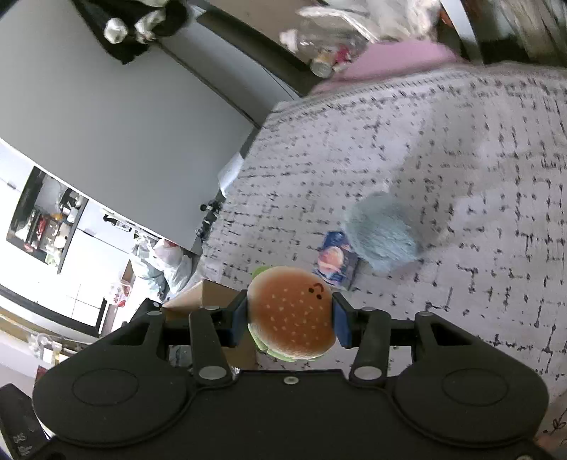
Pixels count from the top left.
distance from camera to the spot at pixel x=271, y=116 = 63.9 centimeters
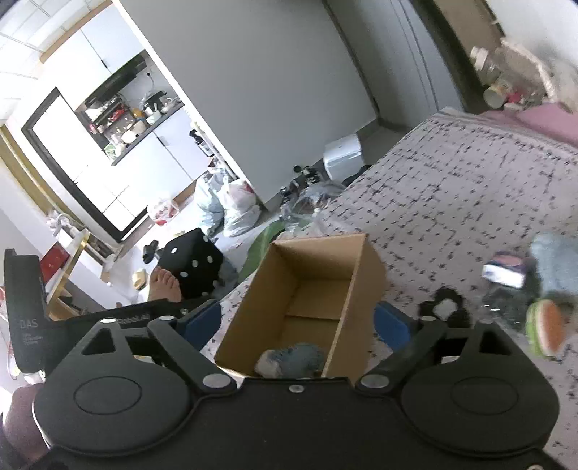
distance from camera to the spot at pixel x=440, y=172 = 44.1 centimeters
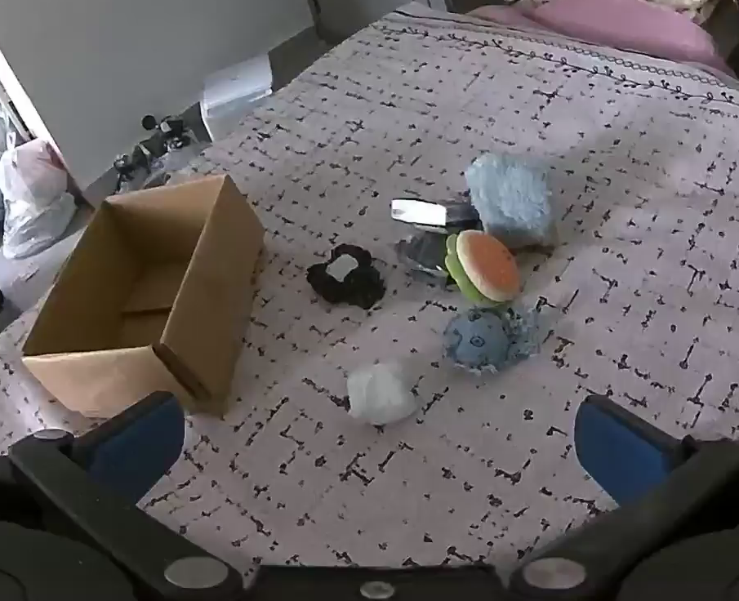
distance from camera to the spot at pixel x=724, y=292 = 41.8 centimeters
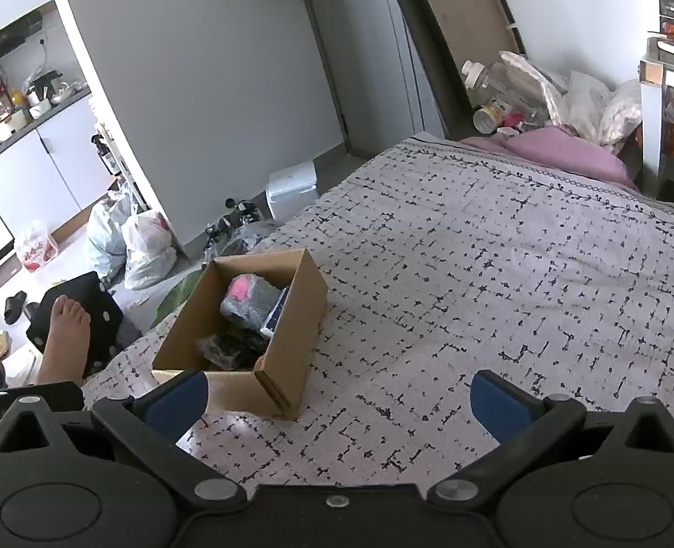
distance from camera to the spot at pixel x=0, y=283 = 212.4 centimeters
